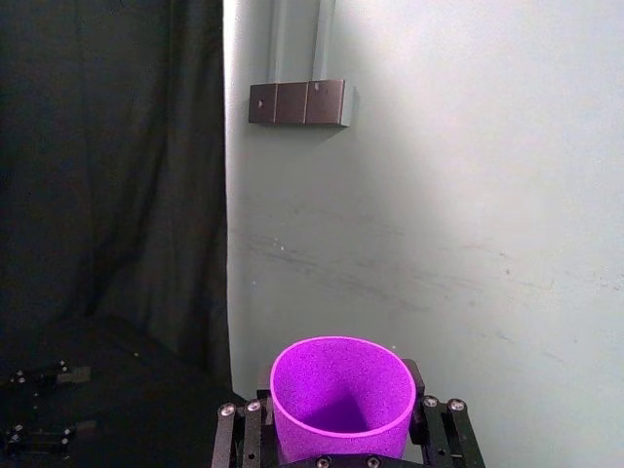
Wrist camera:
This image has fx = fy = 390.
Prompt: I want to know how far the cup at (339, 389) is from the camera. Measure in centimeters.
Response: Approximately 16.2 centimeters.

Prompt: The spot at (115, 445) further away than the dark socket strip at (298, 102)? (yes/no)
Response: No.

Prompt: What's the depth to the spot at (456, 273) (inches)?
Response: Approximately 27.3 inches.

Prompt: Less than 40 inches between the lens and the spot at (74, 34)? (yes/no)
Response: Yes.

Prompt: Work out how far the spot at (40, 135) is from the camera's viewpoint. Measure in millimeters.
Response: Approximately 740 millimeters.

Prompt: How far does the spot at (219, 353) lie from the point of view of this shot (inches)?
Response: Approximately 38.4 inches.

